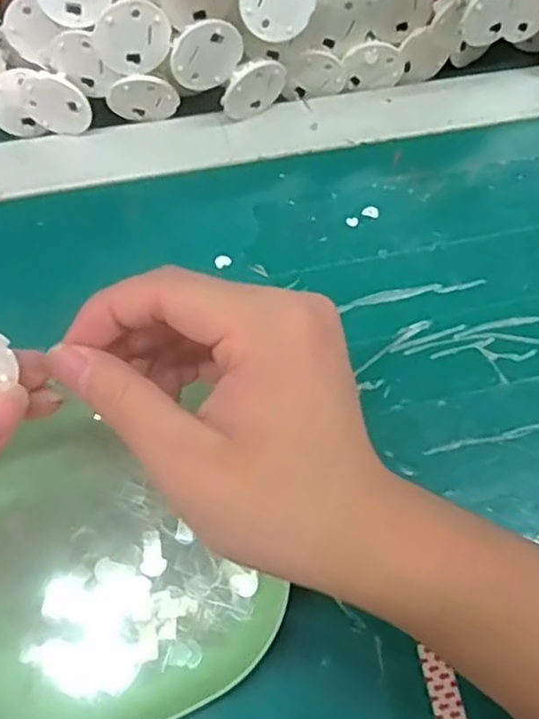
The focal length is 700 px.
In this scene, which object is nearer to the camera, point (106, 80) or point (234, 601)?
point (234, 601)

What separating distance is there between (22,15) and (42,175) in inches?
3.15

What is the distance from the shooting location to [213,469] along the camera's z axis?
0.670 ft

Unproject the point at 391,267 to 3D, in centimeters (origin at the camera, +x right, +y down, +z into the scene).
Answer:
(6.4, -4.8, 36.4)

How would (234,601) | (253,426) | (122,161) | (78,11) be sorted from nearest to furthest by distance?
(253,426)
(234,601)
(78,11)
(122,161)

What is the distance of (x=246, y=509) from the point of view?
0.204 metres

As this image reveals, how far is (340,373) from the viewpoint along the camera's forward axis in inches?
8.65

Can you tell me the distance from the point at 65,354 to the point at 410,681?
0.194 m

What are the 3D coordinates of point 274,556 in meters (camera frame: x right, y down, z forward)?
(0.002, 0.057, 0.205)

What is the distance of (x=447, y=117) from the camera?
402 millimetres

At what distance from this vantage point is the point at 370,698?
287mm

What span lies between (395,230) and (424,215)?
20 millimetres

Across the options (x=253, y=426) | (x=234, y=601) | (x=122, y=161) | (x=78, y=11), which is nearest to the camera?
(x=253, y=426)

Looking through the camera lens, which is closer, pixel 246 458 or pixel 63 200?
pixel 246 458

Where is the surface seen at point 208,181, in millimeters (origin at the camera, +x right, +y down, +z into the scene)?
(-34, -97, 377)

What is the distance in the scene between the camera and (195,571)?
29.2 centimetres

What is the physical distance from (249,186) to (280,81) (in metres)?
0.062

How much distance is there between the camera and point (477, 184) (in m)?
0.388

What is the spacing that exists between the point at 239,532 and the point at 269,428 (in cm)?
3.2

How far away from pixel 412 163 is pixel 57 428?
238 millimetres

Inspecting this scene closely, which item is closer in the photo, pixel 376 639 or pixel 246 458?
pixel 246 458

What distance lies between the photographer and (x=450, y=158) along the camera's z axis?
0.393m

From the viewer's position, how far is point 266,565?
0.206 m
